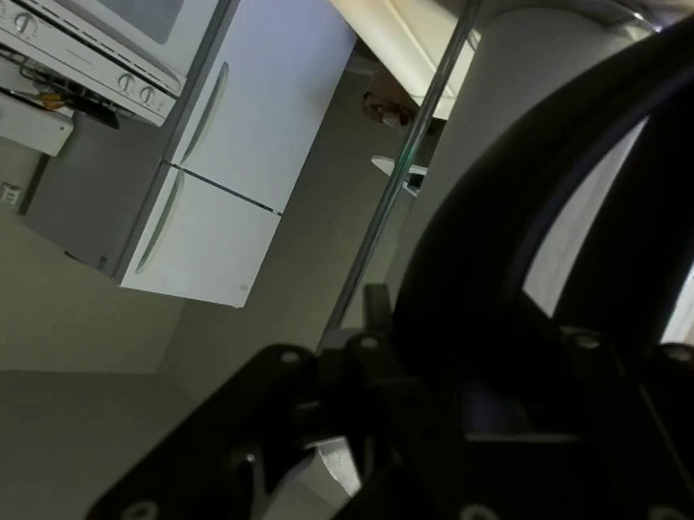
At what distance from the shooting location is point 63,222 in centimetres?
209.6

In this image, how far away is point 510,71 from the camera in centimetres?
30.1

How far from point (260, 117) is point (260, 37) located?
11.83 inches

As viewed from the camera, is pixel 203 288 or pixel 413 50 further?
pixel 203 288

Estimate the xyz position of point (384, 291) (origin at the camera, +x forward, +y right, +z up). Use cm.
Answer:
(15.9, 1.1, -0.9)

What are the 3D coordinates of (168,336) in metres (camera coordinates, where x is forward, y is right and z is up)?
(3.093, -1.041, -0.446)

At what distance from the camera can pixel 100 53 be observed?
163.3 centimetres

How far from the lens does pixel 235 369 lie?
9.046 feet

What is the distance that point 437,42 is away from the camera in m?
0.383

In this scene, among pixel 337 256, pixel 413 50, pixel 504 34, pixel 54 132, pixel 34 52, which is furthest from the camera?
pixel 337 256

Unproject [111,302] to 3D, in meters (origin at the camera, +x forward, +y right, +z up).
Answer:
(2.726, -1.211, -0.222)

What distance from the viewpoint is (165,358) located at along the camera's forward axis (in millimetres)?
3043

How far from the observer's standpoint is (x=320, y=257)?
2559 mm

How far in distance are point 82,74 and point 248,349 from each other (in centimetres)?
154.3

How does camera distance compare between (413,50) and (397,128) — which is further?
(397,128)

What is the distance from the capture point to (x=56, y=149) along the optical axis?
2.147 metres

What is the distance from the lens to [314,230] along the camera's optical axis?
2596 mm

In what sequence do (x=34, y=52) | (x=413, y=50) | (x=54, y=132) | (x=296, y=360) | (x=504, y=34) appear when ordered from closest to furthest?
(x=296, y=360)
(x=504, y=34)
(x=413, y=50)
(x=34, y=52)
(x=54, y=132)

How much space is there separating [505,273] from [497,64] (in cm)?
22.2

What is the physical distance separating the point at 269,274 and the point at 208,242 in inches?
23.87

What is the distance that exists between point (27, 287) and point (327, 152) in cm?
150.6

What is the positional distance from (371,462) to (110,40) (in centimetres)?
185.3

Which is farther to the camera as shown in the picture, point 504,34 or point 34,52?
point 34,52
